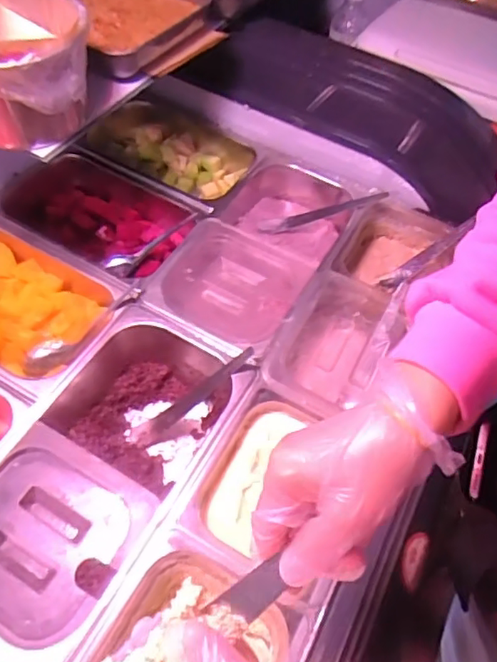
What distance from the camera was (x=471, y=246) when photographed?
0.376 m

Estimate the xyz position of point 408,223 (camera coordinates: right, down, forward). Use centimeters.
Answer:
(23.9, -16.1, 81.5)

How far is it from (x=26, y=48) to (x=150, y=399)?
40.9 centimetres

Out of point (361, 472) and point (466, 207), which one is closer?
point (361, 472)

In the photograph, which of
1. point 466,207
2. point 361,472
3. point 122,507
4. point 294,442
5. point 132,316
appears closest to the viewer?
point 361,472

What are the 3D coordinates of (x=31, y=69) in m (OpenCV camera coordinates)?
(-0.189, -0.229, 0.479)

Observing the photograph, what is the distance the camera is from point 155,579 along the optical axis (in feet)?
1.772

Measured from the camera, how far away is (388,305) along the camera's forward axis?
0.688 metres

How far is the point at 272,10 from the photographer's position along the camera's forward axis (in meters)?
0.993

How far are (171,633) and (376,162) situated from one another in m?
0.659

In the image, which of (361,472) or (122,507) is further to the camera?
(122,507)

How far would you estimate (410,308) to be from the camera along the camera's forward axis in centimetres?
37.7

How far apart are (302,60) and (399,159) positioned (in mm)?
206

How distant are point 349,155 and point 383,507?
0.617 metres

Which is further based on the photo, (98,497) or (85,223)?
(85,223)

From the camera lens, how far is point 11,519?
55.0 centimetres

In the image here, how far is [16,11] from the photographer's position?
54.7 cm

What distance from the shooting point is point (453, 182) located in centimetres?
79.8

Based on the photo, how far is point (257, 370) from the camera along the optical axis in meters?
0.641

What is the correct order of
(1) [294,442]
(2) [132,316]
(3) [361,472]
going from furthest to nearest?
1. (2) [132,316]
2. (1) [294,442]
3. (3) [361,472]

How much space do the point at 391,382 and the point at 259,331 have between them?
346mm

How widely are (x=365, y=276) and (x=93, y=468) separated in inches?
17.58

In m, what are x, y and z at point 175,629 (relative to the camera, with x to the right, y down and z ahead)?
(-0.039, 0.159, 0.331)
